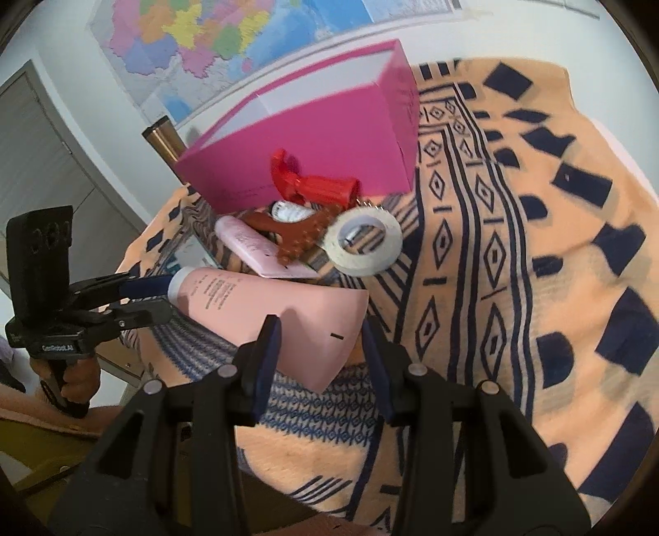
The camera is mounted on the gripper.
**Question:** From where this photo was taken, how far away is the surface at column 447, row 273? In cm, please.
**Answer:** Approximately 14.9 centimetres

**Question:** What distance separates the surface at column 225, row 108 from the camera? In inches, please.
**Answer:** Approximately 20.5 inches

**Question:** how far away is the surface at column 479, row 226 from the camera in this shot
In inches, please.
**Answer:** Approximately 6.2 inches

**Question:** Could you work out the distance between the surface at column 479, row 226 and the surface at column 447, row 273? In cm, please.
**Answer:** Approximately 4.8 centimetres

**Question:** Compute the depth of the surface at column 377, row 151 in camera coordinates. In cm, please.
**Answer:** Approximately 18.8 centimetres

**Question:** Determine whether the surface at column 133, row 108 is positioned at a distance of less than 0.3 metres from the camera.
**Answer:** No

